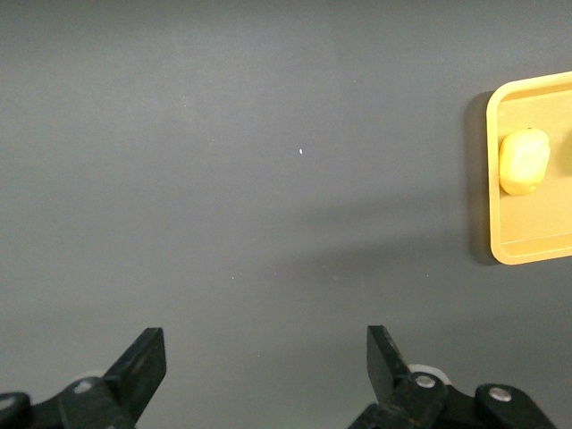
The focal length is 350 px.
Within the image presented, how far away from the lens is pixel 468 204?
521 millimetres

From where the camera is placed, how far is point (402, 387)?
10.6 cm

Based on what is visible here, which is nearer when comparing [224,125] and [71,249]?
[224,125]

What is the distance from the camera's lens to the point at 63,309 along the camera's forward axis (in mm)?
545

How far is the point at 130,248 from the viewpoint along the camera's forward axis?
525 mm

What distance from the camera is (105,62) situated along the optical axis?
0.467 metres

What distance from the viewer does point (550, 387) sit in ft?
1.954

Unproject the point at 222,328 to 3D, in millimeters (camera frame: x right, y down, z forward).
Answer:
(-108, 178, 558)

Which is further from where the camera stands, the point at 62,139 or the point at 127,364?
the point at 62,139

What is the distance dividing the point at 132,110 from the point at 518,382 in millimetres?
761

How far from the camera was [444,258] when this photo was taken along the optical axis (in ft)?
1.772

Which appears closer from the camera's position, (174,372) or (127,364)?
(127,364)

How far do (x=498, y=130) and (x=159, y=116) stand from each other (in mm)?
481

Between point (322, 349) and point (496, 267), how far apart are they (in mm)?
308

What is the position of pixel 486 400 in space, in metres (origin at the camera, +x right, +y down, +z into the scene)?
(0.055, 0.051, 0.095)

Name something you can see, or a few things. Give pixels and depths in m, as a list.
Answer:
- potato [525, 161]: 0.459 m

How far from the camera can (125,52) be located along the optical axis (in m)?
0.465

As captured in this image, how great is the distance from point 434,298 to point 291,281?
0.762 feet
